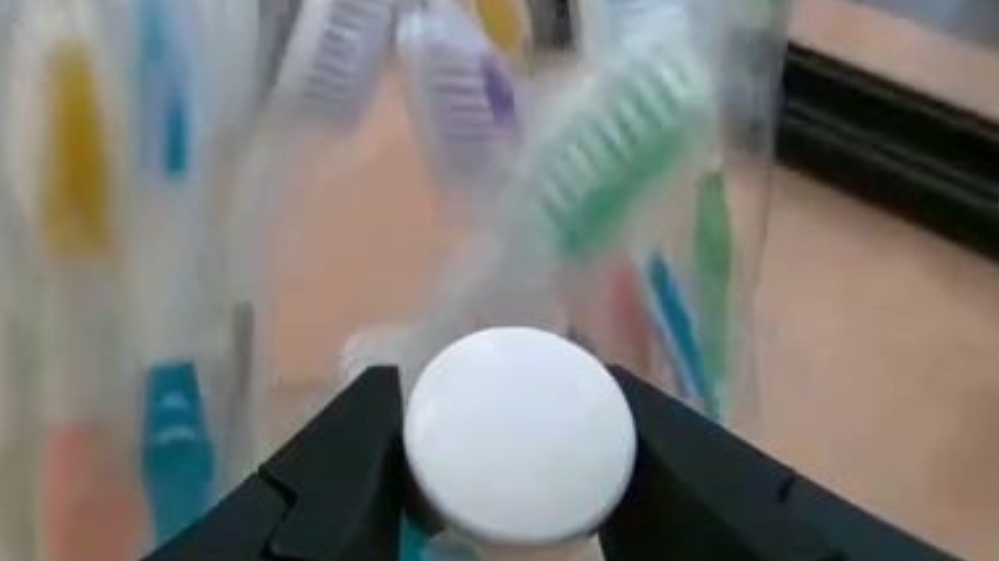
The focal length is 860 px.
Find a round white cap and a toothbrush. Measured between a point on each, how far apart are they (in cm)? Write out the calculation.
Round white cap: pixel (517, 427), depth ≈ 8.7 cm
Toothbrush: pixel (67, 125), depth ≈ 10.9 cm
Gap across the image ≈ 6.5 cm
Depth gap = 10.9 − 8.7 = 2.2 cm
Straight-line distance = √(gap across the image² + depth gap²) = √(6.5² + 2.2²) = 6.9 cm
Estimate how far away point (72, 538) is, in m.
0.14
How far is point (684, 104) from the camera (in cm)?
13.5
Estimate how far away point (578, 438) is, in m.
0.09
